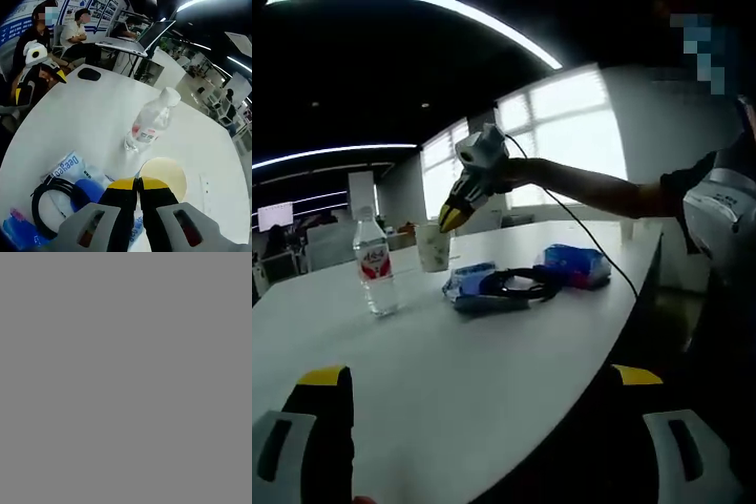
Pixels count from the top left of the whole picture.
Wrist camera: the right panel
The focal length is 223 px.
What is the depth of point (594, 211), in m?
2.27
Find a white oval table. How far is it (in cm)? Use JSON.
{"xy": [467, 357], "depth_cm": 21.3}
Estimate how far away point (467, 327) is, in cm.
27.3
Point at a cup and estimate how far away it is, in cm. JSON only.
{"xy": [433, 247], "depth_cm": 38.8}
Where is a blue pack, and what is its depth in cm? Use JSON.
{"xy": [576, 265], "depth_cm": 37.0}
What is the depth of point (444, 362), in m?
0.20
